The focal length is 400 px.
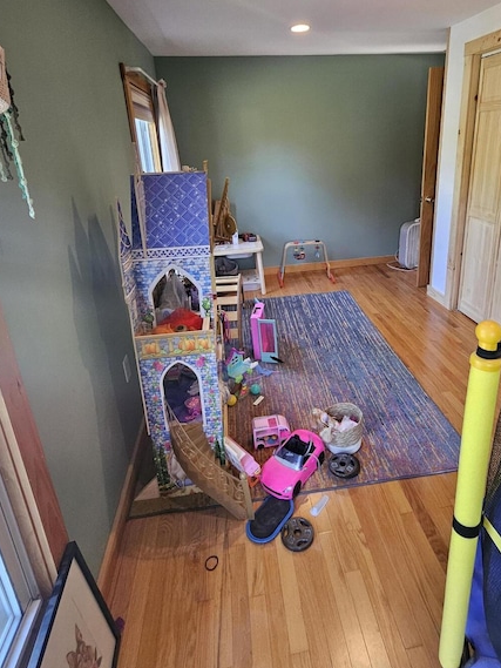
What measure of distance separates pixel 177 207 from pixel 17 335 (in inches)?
30.9

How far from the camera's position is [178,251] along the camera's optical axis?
5.56ft

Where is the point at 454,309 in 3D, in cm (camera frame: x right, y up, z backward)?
(189, 25, -358)

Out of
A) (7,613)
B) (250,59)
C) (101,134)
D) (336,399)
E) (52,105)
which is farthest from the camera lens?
(250,59)

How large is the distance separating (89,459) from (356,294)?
3138 millimetres

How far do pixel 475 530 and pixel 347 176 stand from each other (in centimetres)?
418

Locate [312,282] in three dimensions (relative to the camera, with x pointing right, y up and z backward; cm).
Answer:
(73, 63, -454)

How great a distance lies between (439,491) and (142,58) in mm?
3746

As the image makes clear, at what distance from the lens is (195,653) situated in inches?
59.3

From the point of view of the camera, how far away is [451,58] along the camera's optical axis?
2950 mm

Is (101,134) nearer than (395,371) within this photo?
Yes

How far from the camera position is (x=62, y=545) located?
1.31 metres

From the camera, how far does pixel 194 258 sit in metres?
1.71

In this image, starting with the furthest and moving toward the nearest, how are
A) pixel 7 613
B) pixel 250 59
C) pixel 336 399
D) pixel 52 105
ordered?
pixel 250 59 > pixel 336 399 > pixel 52 105 > pixel 7 613

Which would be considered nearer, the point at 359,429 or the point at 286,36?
the point at 359,429

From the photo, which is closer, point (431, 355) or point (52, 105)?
point (52, 105)

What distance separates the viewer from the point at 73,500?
4.86ft

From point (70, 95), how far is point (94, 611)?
186 cm

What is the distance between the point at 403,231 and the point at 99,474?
414 cm

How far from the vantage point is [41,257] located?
1323 mm

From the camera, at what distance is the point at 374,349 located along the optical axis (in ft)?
10.2

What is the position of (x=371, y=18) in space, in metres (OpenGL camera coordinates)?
(0.86, 2.25, -2.51)

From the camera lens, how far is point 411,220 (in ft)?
15.6
